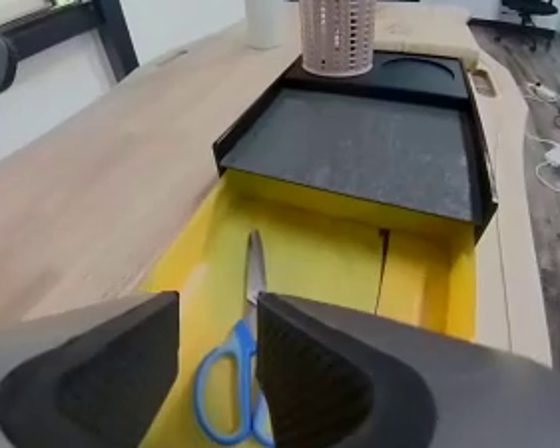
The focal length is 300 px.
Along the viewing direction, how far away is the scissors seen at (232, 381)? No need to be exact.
0.19 metres.
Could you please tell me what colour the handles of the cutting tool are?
Blue
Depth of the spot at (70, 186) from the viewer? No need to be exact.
0.32 metres.
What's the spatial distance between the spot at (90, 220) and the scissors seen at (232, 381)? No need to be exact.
0.22 metres.
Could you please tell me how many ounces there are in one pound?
16 ounces
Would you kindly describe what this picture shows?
A robot's or hand-held gripper is positioned above an open yellow drawer holding a pair of blue-handled scissors, in a black-topped organiser on a light wooden desk.
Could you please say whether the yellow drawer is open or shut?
The yellow drawer is open.
